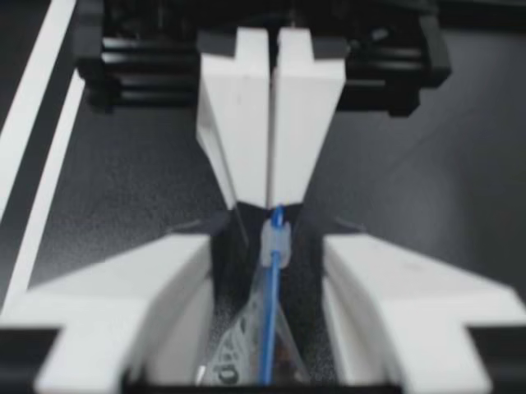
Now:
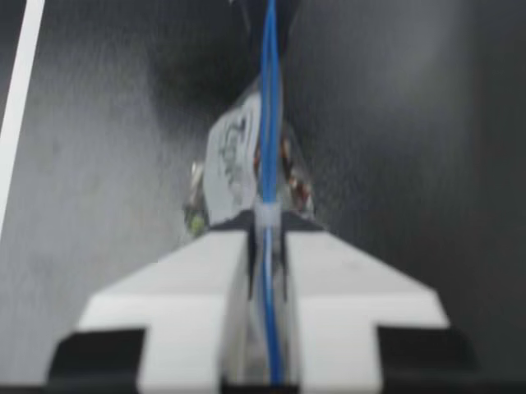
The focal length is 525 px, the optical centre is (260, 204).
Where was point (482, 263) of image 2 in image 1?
out of view
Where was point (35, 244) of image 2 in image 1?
out of view
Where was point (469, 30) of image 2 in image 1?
[466, 223]
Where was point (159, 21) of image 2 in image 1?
[164, 227]
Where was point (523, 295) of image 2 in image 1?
out of view
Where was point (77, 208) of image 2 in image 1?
out of view
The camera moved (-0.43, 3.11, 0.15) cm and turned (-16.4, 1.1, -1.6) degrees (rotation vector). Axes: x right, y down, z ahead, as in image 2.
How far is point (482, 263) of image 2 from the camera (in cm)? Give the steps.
Match in image 1: out of view, so can't triangulate
Estimated depth ~ 30.9 cm
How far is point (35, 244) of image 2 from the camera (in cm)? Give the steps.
Match in image 1: out of view, so can't triangulate
Estimated depth ~ 28.5 cm
